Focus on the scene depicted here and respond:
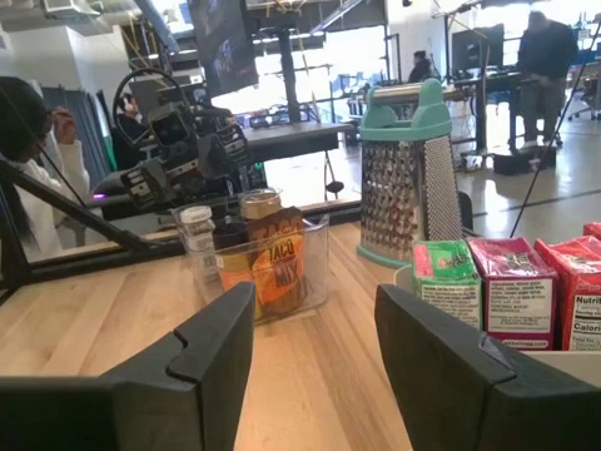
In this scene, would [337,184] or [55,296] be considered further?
[337,184]

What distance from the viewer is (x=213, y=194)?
71.9 centimetres

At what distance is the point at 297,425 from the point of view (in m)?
0.327

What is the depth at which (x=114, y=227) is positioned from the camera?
0.722 metres

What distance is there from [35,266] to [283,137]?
2.274 feet

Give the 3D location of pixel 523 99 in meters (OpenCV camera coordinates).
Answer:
(2.264, -1.277, 4.187)

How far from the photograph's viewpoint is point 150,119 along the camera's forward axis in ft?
1.813

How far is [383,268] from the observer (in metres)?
0.580

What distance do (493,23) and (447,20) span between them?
467 mm

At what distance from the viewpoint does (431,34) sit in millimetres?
4608

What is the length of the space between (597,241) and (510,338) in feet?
0.328

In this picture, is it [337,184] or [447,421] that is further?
[337,184]

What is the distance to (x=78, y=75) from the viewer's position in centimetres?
492.6

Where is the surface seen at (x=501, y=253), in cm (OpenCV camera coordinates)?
(14.6, 2.1, 30.0)

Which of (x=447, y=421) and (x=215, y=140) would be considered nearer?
(x=447, y=421)

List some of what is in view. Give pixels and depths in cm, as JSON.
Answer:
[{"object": "teal-handled metal grater", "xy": [407, 176], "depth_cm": 54.2}]

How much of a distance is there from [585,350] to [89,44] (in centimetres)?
586.4

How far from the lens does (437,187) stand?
0.539 meters
